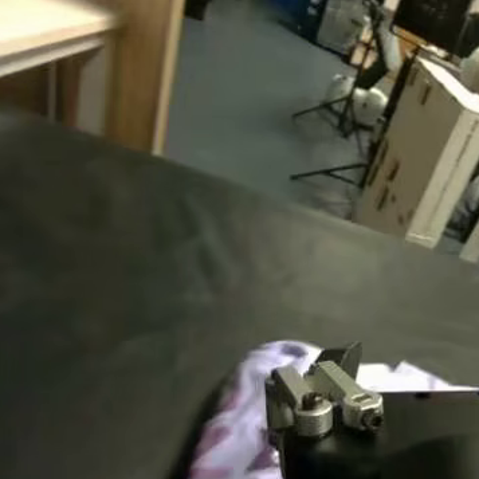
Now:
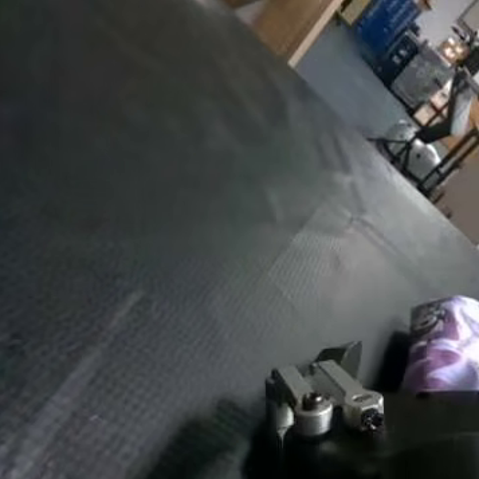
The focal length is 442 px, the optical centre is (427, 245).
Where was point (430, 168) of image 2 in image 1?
[379, 111]
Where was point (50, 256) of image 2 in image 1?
out of view
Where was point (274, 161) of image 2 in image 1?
[96, 279]
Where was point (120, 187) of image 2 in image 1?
out of view
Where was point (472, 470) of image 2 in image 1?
on the gripper
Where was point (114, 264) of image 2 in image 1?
out of view
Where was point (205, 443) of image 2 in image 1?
out of view
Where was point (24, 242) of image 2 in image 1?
out of view
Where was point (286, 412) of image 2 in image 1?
on the gripper
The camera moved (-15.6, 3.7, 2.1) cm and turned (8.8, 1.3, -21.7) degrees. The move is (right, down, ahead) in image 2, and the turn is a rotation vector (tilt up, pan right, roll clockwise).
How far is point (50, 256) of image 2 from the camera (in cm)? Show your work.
Same point in image 1: out of view, so can't triangulate
Depth ≈ 14.5 cm
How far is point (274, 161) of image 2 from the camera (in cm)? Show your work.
Same point in image 1: (96, 279)
Lens distortion: small
With the camera's turn undone = (96, 279) rotated by (-8.8, -1.3, 21.7) degrees = (78, 217)
Parallax in x = 78 − 274 = -196 px
Pixels from centre = 78 − 427 = -349 px
Depth = (focal length × move right − pixels from centre × move ahead) / parallax = (442 × (-15.6) − (-349) × 2.1) / (-196) = (-6895.2 − (-732.9)) / (-196) = -6162.3 / (-196) = 31.4 cm
